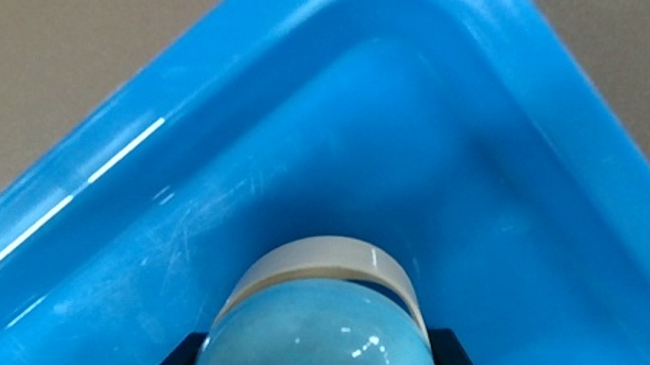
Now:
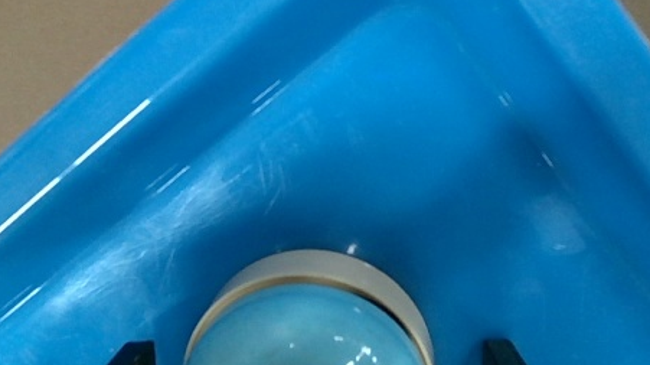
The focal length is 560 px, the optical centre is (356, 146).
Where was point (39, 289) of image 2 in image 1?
[45, 297]
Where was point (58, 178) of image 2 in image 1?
[72, 195]
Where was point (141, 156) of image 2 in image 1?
[146, 175]
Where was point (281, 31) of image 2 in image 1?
[271, 66]
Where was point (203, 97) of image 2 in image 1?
[202, 123]
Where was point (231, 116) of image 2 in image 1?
[225, 137]
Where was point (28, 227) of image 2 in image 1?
[44, 239]
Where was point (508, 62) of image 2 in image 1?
[472, 92]
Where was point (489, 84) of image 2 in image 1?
[457, 109]
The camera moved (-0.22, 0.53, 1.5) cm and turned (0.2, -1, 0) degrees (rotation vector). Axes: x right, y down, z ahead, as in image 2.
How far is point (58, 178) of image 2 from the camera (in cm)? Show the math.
Same point in image 1: (72, 195)
Lens distortion: small
Corrected for the turn = (72, 195) rotated by (-0.2, 1, 0) degrees = (84, 197)
Disparity in x = 84 - 58 = 26 px
Pixels from centre = 84 - 356 = -272 px
Depth = (focal length * move right - pixels from centre * move ahead) / disparity = (560 * (-0.22) - (-272) * 1.5) / 26 = (-123.2 - (-408)) / 26 = 284.8 / 26 = 11.0 cm
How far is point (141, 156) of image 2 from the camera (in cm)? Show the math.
Same point in image 1: (146, 175)
Lens distortion: small
Corrected for the turn = (146, 175) rotated by (-0.2, 1, 0) degrees = (157, 177)
Disparity in y = 177 - 156 = 21 px
Pixels from centre = 177 - 146 = 31 px
Depth = (focal length * move down - pixels from centre * move ahead) / disparity = (560 * 0.53 - 31 * 1.5) / 21 = (296.8 - 46.5) / 21 = 250.3 / 21 = 11.9 cm
